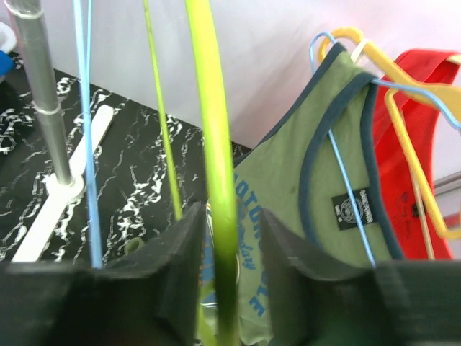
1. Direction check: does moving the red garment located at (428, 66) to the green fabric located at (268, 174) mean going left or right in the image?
left
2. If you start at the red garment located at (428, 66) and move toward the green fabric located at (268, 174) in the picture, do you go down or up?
down
